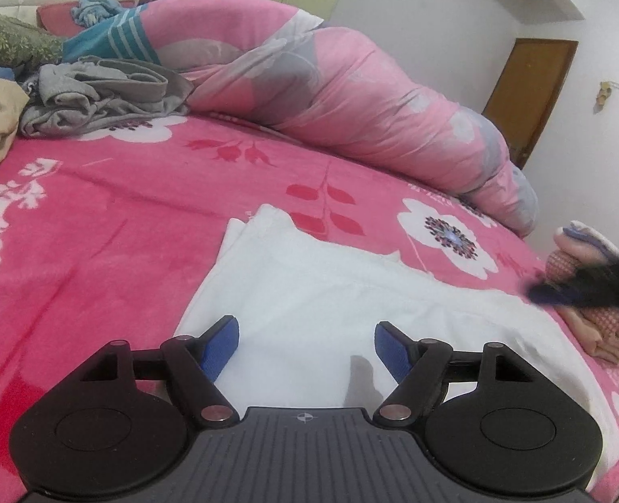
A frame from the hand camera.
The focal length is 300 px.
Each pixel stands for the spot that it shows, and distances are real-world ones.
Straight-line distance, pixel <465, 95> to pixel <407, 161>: 229 cm.
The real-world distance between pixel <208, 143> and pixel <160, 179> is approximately 16 cm.
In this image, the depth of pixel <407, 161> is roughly 62 cm.
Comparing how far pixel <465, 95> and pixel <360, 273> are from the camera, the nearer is pixel <360, 273>.
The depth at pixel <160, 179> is 27 cm.
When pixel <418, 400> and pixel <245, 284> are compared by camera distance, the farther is pixel <245, 284>.
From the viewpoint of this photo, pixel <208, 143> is 41 cm away.
